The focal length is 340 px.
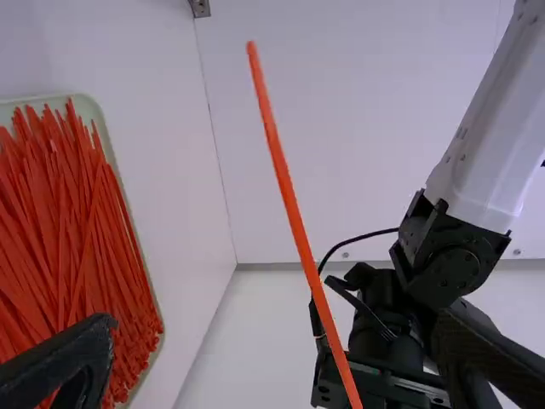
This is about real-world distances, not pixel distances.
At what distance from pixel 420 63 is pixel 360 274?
0.55m

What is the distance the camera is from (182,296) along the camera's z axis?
605mm

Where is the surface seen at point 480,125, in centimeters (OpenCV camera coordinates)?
(15.0, -6.0, 24.0)

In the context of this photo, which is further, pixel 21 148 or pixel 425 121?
pixel 425 121

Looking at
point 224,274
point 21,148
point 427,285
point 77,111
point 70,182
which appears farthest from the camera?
point 224,274

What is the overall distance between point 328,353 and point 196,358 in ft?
1.71

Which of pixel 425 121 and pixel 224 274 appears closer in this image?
pixel 425 121

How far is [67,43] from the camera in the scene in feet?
1.17

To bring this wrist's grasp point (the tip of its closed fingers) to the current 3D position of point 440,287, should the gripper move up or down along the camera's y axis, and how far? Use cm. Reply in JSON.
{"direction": "down", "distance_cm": 2.7}

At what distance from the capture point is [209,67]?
2.416 feet

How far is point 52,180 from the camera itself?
0.32m

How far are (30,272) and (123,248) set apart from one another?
0.451 ft

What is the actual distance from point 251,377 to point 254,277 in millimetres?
320

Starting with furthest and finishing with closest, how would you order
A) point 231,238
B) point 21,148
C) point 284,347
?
point 231,238
point 284,347
point 21,148

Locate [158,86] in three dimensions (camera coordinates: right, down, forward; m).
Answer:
(-0.189, -0.201, 0.548)

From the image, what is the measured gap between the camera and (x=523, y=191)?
0.762ft

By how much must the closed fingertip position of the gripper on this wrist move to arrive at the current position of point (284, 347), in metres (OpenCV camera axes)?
(0.023, 0.253, 0.597)

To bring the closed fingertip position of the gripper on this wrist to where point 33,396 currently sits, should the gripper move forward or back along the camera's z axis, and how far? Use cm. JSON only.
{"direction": "back", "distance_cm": 3.0}

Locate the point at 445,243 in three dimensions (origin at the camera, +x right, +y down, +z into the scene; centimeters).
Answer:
(13.2, 2.7, 25.4)

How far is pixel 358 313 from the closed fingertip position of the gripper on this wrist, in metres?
0.21

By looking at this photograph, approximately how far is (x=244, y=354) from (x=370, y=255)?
41.0 centimetres

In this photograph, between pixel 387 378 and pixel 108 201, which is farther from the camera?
pixel 108 201

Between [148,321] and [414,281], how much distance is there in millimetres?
361

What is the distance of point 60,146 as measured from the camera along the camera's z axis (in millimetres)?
336

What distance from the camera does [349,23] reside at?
26.32 inches

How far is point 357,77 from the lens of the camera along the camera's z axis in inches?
27.82

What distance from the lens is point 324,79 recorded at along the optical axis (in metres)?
0.72
